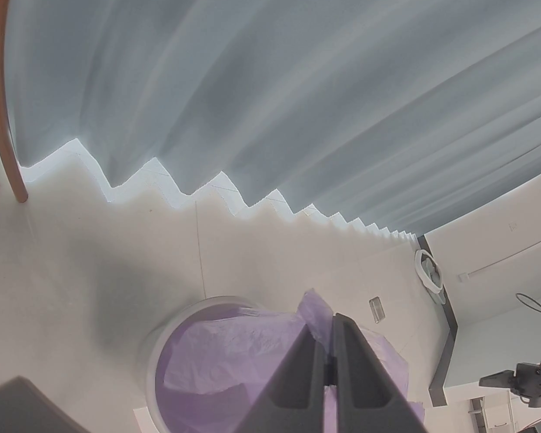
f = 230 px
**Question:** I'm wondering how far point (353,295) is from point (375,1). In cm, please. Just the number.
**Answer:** 95.9

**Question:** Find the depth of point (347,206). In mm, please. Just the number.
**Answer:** 922

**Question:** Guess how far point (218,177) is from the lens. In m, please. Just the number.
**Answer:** 0.702

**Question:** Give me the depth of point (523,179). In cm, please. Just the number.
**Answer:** 107.3

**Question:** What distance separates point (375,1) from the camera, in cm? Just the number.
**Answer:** 19.3

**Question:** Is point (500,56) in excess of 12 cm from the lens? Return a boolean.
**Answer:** true

